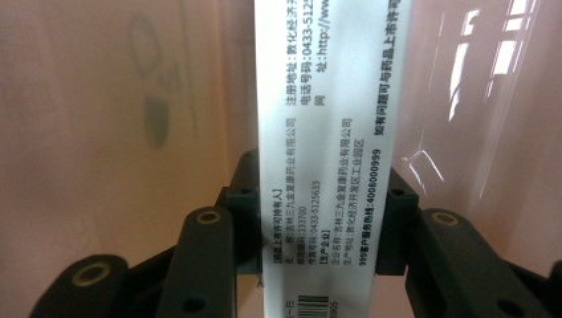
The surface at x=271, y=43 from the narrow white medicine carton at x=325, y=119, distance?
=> Around 0.8 inches
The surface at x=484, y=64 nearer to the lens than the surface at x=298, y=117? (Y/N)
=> N
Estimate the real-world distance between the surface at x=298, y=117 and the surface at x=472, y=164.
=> Around 5.2 inches
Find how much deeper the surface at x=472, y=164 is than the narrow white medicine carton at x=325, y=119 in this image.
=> Around 3.4 inches
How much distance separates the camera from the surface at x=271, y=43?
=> Around 2.4 inches
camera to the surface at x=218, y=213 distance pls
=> Around 3.0 inches
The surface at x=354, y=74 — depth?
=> Around 2.4 inches
